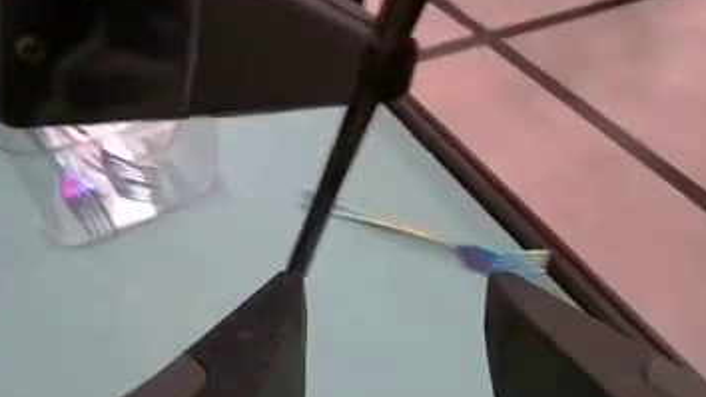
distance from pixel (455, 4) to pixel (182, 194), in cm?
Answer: 223cm
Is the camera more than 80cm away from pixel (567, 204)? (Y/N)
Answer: Y
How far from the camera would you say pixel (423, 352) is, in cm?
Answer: 45cm
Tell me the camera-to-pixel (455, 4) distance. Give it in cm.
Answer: 257cm
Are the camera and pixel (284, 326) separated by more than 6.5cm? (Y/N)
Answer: Y
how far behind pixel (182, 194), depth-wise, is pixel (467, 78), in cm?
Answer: 166cm
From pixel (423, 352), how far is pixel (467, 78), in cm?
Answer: 186cm
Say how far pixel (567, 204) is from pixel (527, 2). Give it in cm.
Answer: 115cm
